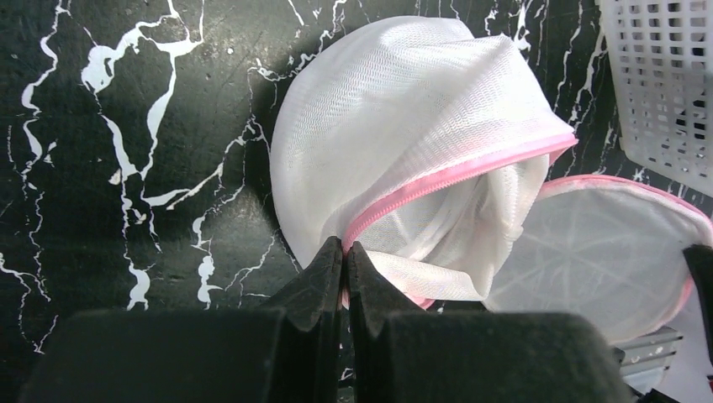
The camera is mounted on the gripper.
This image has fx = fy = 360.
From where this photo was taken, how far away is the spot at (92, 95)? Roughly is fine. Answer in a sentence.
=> It's roughly 0.16 m from the lens.
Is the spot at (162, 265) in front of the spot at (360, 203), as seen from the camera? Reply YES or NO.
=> NO
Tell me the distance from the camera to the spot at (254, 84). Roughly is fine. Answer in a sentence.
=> I'd say 0.19 m.
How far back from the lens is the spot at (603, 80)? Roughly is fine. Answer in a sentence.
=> The spot at (603, 80) sits about 0.33 m away.
